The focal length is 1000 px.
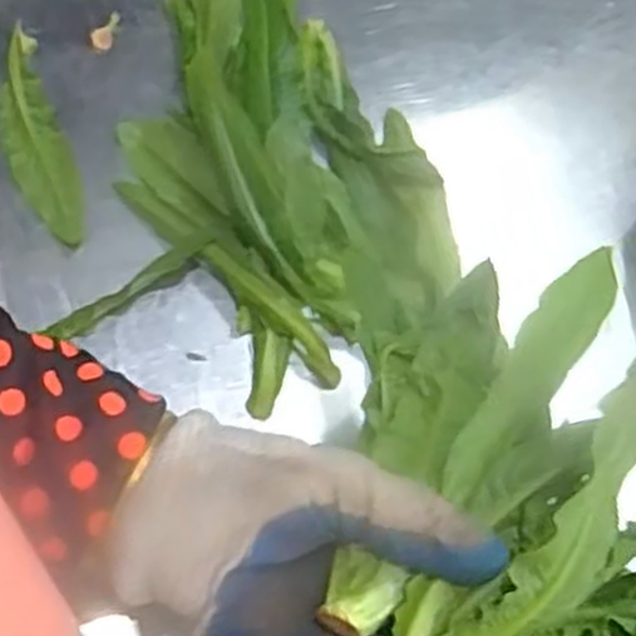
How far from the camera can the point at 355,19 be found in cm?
62.7

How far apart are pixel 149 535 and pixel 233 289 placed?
22.7 centimetres

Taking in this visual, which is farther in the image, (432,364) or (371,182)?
(371,182)

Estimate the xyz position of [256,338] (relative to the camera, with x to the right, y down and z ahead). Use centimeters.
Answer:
(-3.4, 1.1, 54.6)

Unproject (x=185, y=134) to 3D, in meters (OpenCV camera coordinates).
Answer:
(-0.077, -0.106, 0.573)

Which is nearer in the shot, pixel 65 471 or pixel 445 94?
pixel 65 471

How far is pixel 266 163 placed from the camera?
535 millimetres

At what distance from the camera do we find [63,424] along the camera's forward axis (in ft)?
1.105

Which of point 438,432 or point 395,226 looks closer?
point 438,432

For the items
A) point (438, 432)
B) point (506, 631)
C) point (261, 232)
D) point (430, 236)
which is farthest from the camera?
point (430, 236)

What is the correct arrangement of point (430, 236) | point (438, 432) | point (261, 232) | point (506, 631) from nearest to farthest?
point (506, 631) → point (438, 432) → point (261, 232) → point (430, 236)

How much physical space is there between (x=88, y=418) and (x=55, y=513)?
3.4cm

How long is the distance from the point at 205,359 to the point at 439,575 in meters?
0.242

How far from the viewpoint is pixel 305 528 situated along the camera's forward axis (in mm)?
338

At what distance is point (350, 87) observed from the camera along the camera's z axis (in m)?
0.607

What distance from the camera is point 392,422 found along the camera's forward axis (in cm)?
38.1

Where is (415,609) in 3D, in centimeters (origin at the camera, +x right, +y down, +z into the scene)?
(3.3, 10.0, 34.2)

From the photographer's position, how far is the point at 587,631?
47.5cm

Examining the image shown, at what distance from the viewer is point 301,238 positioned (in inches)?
21.15

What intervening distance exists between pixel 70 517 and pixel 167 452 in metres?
0.039

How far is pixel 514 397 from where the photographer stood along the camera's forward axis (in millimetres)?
375

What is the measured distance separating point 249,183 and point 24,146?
5.68 inches

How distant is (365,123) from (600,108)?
0.150 metres
